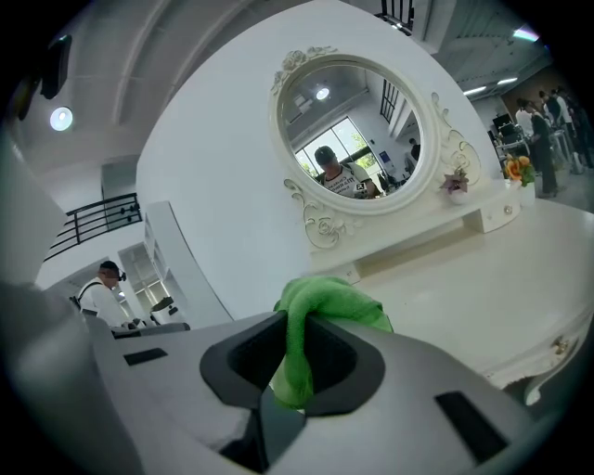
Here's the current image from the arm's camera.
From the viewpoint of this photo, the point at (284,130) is 456 mm away.
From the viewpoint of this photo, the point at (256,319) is 82 mm away.
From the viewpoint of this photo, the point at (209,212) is 834 mm away.
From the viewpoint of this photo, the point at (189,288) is 1033 mm away.
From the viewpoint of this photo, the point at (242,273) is 864 mm away.
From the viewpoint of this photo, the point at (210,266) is 1052 mm away.
